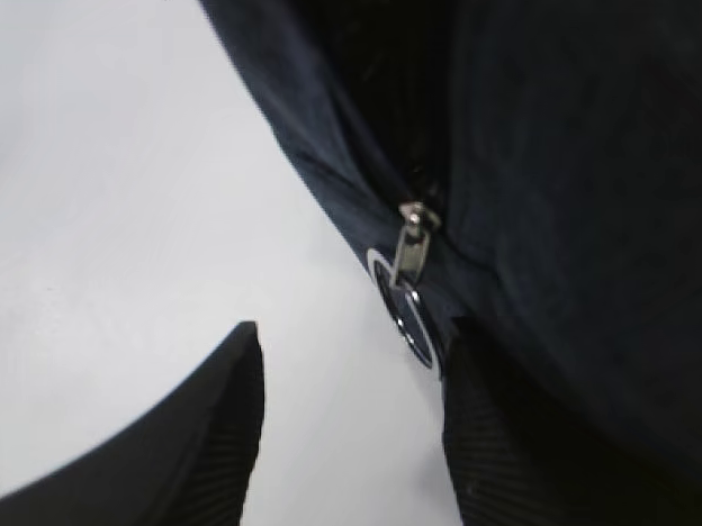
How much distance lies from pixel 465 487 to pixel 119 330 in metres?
0.149

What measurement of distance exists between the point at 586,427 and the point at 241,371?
0.055 metres

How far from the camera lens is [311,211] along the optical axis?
205 mm

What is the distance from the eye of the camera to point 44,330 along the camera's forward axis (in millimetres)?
213

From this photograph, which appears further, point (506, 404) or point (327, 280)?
point (327, 280)

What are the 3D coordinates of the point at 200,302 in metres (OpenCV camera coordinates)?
(-0.054, 0.014, 0.202)

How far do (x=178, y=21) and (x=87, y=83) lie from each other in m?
0.053

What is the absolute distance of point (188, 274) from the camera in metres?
0.208

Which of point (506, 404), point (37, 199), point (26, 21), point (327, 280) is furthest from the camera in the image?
point (26, 21)

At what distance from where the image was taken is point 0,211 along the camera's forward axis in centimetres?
24.5

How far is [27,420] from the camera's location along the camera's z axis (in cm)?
20.0

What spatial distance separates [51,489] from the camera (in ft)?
0.210

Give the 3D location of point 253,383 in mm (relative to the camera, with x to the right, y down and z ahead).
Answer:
(-18, 23, 104)

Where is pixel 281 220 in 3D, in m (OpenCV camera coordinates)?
(-0.026, -0.016, 0.207)

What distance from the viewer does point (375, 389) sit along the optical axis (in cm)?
17.5

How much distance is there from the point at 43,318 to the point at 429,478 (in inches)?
6.14

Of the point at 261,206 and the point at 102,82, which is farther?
the point at 102,82

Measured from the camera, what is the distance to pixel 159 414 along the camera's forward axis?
0.083 metres

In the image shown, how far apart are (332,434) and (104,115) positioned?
0.591 feet

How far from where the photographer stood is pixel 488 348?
103 mm

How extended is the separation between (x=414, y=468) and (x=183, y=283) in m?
0.105

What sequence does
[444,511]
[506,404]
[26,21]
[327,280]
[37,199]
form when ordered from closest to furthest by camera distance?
[506,404] < [444,511] < [327,280] < [37,199] < [26,21]
